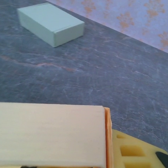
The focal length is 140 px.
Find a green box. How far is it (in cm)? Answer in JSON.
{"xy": [50, 23], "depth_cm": 34.3}
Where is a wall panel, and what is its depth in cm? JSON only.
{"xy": [45, 133], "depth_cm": 6.1}
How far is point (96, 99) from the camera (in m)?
0.264
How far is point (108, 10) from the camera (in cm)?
45.1
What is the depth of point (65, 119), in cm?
6.8
